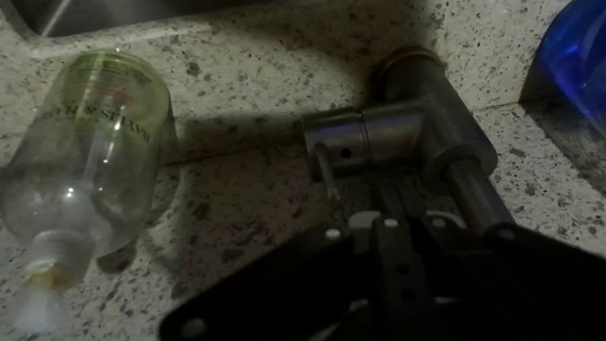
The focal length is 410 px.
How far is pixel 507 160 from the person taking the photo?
32.0 centimetres

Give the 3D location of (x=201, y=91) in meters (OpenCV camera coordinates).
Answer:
(-0.076, -0.060, 0.313)

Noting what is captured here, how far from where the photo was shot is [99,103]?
239 mm

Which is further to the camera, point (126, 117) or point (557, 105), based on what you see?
point (557, 105)

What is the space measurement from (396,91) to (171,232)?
0.20 m

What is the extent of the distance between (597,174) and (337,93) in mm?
203

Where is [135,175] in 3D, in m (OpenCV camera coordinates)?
(-0.095, 0.002, 0.239)

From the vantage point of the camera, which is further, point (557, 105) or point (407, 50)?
point (557, 105)

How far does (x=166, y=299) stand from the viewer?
0.27m

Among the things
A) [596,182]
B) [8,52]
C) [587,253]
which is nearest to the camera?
[587,253]

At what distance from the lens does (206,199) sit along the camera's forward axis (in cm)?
32.7

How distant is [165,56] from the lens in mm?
289

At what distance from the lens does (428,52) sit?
310mm

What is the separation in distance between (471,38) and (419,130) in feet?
0.34

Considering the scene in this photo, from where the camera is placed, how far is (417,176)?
0.32m

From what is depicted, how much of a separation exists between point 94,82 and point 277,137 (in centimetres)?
14.8

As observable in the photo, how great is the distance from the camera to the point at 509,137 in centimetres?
33.8
